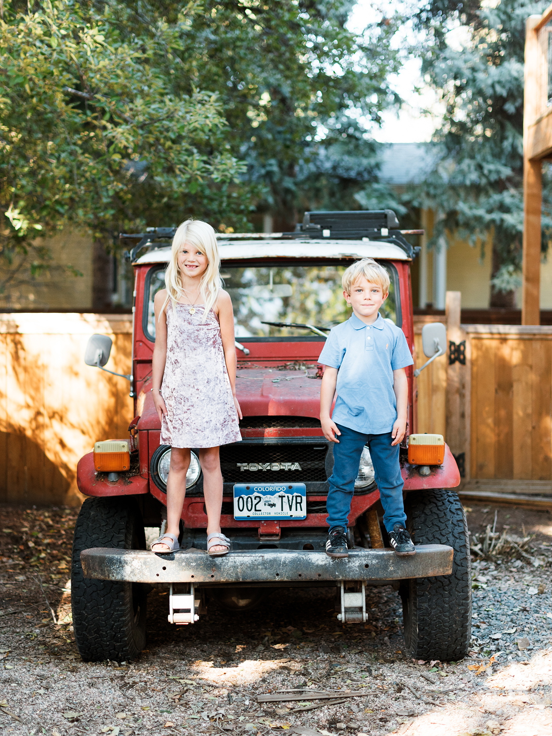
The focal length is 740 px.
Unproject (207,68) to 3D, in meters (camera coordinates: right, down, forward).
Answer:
(-0.83, -3.63, 8.90)

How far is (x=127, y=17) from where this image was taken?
7.84m

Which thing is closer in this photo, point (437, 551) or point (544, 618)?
point (437, 551)

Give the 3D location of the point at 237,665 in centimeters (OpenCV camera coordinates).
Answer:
(-19, 151, 374)

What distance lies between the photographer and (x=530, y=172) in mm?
9408

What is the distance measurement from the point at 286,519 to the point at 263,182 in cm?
918

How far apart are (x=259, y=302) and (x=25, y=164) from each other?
146 inches

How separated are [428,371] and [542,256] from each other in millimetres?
8068

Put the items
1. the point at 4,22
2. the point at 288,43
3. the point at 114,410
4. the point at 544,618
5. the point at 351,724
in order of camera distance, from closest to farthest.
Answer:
the point at 351,724 → the point at 544,618 → the point at 4,22 → the point at 114,410 → the point at 288,43

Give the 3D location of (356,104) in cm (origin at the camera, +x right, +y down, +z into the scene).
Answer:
(125, -408, 1137)

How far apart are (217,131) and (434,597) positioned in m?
5.81

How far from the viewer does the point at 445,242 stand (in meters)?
15.8

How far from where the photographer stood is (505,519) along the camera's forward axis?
6.66m

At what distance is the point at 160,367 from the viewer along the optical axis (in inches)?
142

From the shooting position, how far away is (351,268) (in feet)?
11.4

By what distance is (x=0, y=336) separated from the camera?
7173mm

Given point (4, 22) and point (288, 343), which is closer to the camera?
point (288, 343)

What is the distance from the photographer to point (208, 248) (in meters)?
3.46

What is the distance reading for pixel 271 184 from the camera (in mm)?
12914

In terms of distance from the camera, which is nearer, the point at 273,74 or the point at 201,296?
the point at 201,296

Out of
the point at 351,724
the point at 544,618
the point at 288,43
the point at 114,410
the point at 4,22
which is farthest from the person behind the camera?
the point at 288,43

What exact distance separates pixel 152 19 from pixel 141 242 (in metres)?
4.89

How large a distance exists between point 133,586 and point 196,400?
1.10 metres
